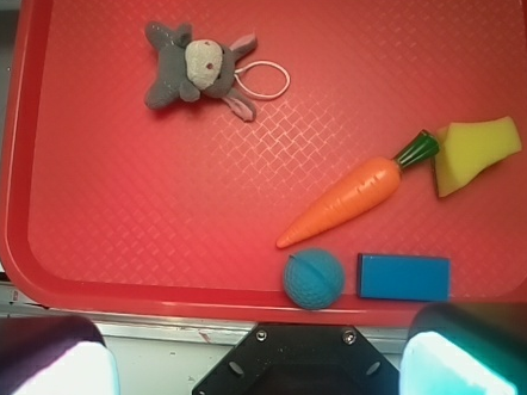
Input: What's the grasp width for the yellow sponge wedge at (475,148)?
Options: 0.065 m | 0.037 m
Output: 0.037 m
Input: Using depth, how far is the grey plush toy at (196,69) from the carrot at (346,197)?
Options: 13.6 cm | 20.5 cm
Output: 13.6 cm
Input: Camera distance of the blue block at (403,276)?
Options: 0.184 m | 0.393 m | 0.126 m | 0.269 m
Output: 0.269 m
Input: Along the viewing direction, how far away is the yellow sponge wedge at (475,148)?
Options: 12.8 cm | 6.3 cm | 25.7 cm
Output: 25.7 cm
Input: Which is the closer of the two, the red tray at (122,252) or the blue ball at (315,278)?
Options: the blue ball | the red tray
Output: the blue ball
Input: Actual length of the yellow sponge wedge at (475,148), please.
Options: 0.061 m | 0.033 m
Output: 0.061 m
